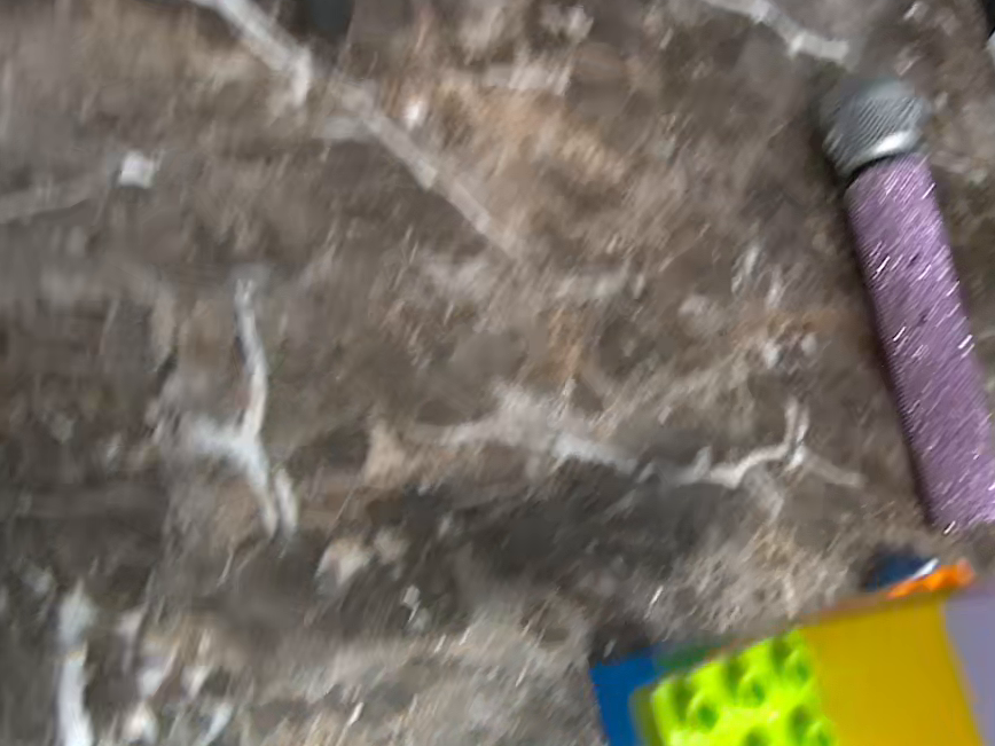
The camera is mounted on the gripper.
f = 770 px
**Question:** Camera distance of the green toy block at <817, 707>? In centimeters, please. Use a full sentence.
**Answer:** From the look of it, the green toy block at <817, 707> is 18.3 centimetres from the camera.

**Question:** what's the real distance the glittery pink microphone at <921, 323> to the green toy block at <817, 707>
In centimeters, please. Use a full sentence.
**Answer:** The estimated distance from the green toy block at <817, 707> to the glittery pink microphone at <921, 323> is 27.2 centimetres.

**Question:** how big is the glittery pink microphone at <921, 323> lengthwise
In centimeters, please. Use a full sentence.
**Answer:** Physically, the glittery pink microphone at <921, 323> is about 22.6 centimetres in length.

**Question:** Depth reading at the glittery pink microphone at <921, 323>? In centimeters, please. Use a full sentence.
**Answer:** In camera coordinates, the glittery pink microphone at <921, 323> has a depth of 39.5 centimetres.

